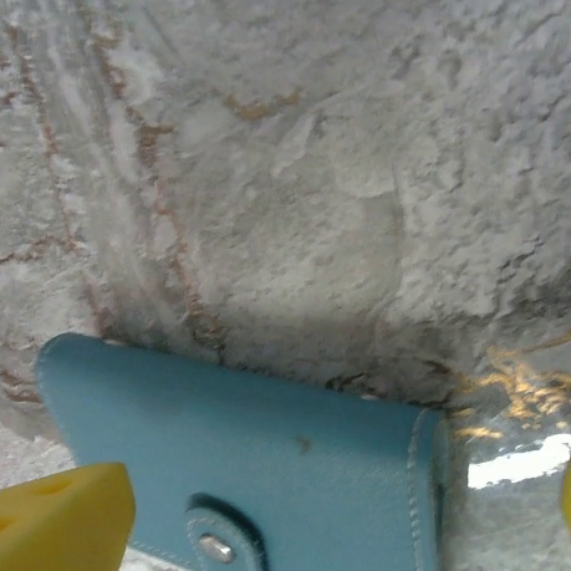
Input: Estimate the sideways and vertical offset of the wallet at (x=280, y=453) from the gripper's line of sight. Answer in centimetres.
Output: left 1.4 centimeters, then up 0.3 centimeters
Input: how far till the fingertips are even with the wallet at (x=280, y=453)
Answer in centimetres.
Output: 0.5 centimeters
